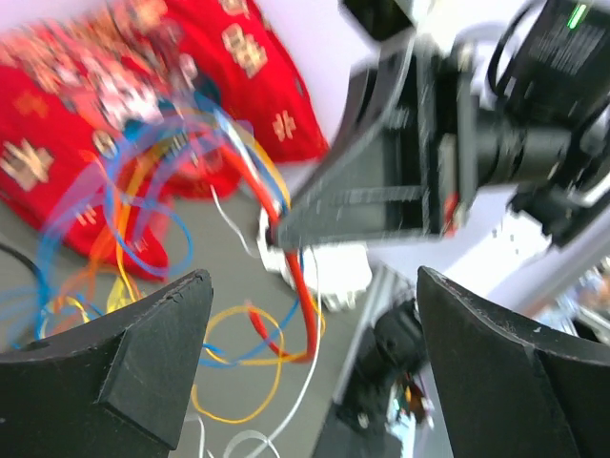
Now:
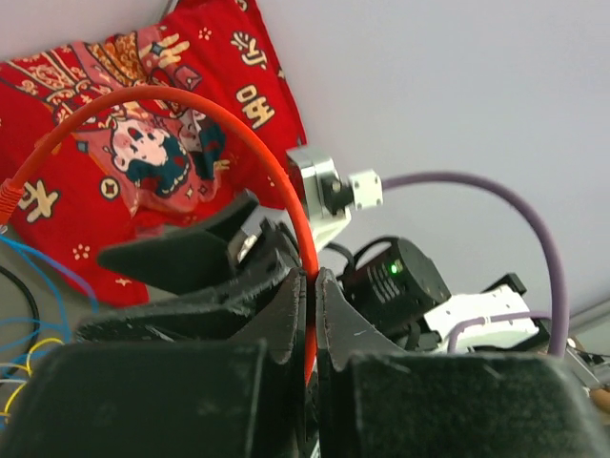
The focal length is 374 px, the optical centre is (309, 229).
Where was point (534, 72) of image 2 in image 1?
out of view
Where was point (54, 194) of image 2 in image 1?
[47, 156]
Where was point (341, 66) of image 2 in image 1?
out of view
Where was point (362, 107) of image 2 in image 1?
[357, 35]
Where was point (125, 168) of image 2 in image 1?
[118, 124]
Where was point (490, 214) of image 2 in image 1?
hidden
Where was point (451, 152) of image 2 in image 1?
hidden
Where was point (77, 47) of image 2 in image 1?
[54, 27]
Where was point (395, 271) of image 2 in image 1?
moved
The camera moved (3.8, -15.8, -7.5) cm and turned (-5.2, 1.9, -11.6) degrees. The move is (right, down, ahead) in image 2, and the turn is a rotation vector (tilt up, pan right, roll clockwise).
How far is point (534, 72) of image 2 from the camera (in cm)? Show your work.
Same point in image 1: out of view, so can't triangulate
Estimated depth: about 60.1 cm
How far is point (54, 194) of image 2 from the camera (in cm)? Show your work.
Same point in image 1: (47, 156)
Lens distortion: small
With the camera's turn undone = (47, 156) rotated by (5.2, -1.9, 11.6) degrees = (45, 62)
Parallax in y = 62 - 194 = -132 px
Pixels from centre = 62 - 229 = -167 px
Depth = (focal length * move down - pixels from centre * move ahead) / parallax = (374 * (-15.8) - (-167) * (-7.5)) / (-132) = (-5909.2 - 1252.5) / (-132) = -7161.7 / (-132) = 54.3 cm
